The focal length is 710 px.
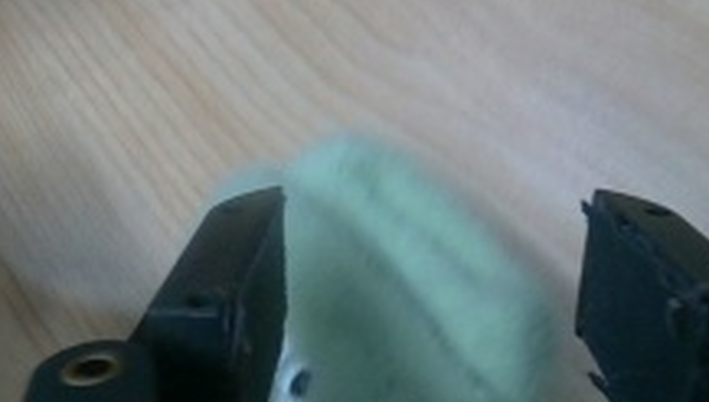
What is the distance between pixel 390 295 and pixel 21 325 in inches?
3.98

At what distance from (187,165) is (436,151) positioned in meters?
0.068

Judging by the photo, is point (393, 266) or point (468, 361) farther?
point (393, 266)

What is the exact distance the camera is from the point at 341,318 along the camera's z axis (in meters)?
0.141

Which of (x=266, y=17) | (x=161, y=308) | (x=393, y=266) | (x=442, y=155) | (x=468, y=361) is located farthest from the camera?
(x=266, y=17)

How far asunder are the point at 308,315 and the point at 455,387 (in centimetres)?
3.4

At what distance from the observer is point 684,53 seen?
0.561 ft

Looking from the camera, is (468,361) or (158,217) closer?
(468,361)

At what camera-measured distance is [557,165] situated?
166 mm

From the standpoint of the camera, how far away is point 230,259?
83 millimetres

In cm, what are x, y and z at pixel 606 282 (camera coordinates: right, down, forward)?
(3.4, 1.1, 9.5)

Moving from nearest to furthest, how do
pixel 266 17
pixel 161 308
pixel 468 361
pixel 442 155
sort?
pixel 161 308, pixel 468 361, pixel 442 155, pixel 266 17

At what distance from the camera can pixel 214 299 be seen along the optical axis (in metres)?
0.075

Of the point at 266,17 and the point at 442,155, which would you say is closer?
the point at 442,155

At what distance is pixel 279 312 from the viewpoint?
0.099 meters

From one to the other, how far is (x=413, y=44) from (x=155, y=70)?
0.255ft

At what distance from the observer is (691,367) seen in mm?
73

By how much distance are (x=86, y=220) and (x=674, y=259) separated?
0.515 feet

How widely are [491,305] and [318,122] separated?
75 millimetres

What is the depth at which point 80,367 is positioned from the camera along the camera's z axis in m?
0.069

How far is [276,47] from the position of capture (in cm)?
20.5

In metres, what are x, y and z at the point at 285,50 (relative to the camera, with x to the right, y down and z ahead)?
(-0.019, -0.043, 0.203)

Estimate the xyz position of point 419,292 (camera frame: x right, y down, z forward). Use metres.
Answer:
(0.013, 0.019, 0.144)
